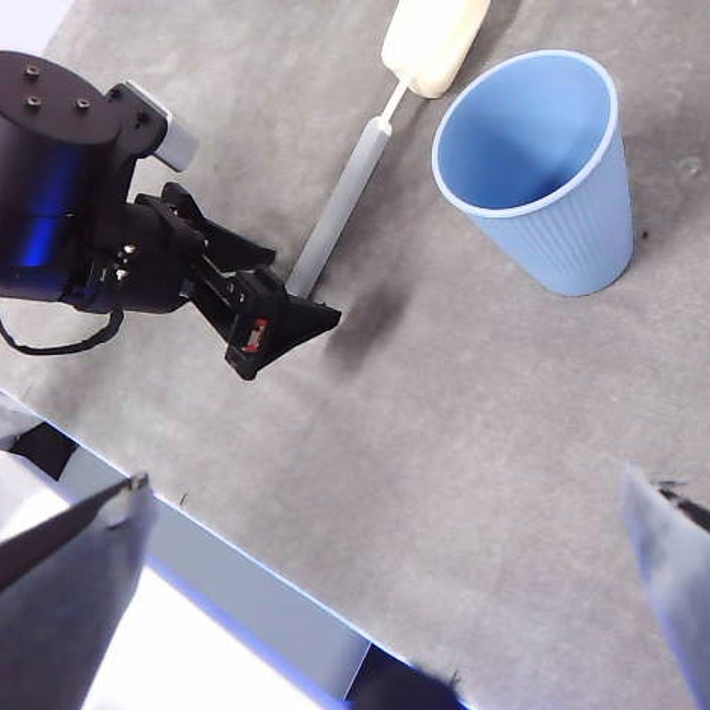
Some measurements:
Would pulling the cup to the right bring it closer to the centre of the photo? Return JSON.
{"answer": "no"}
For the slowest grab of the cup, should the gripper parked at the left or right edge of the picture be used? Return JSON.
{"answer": "left"}
